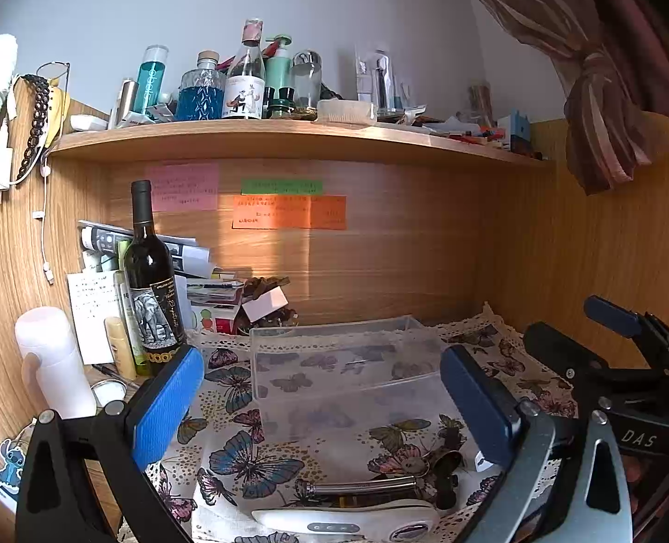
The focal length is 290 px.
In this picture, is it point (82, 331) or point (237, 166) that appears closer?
point (82, 331)

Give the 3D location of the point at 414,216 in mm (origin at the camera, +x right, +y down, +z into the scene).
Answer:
(161, -109, 550)

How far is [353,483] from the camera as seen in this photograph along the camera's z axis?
0.689ft

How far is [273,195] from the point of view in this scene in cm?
48.5

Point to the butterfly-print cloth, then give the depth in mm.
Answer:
[248, 463], 236 mm

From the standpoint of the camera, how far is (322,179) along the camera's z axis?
1.625 ft

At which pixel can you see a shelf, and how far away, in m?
(295, 138), 0.301 m

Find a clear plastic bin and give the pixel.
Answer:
(346, 374)

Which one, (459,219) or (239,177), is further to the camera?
(459,219)

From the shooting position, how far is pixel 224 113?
0.28 meters

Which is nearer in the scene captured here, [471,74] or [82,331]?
[82,331]

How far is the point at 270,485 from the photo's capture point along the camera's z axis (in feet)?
0.69

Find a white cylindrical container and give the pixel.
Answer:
(54,360)

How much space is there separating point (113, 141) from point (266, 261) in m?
0.34

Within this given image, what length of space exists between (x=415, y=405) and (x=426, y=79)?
61.8 cm

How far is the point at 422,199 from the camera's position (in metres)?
0.54

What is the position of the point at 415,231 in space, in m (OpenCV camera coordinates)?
(0.164, -0.080, 0.559)

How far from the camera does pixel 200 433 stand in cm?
26.0

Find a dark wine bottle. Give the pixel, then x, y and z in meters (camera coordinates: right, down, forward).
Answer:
(152, 286), at (-0.223, 0.020, 0.299)

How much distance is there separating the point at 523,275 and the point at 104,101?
0.93m

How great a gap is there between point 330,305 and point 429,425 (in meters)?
0.32

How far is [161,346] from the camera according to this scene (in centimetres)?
31.7
